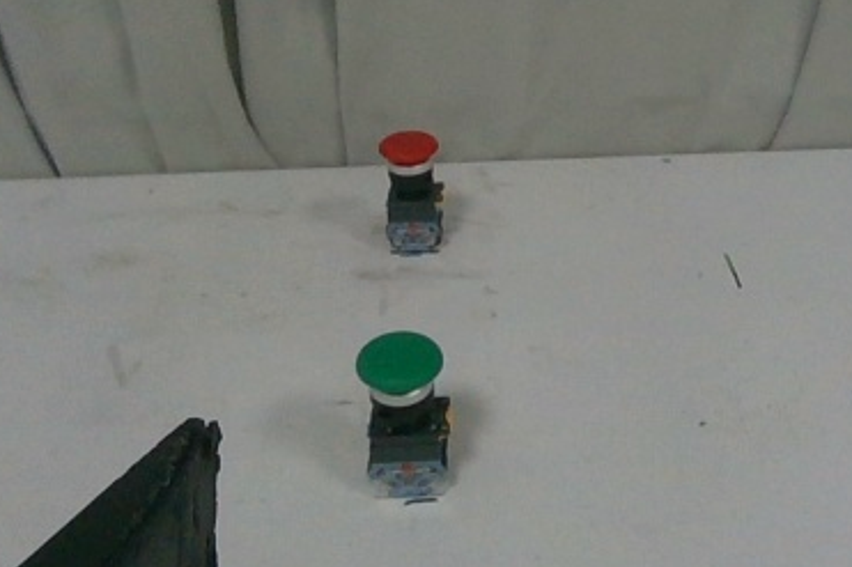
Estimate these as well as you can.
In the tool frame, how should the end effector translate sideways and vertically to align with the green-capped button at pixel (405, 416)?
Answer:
It's 4.2 centimetres to the left and 21.0 centimetres down.
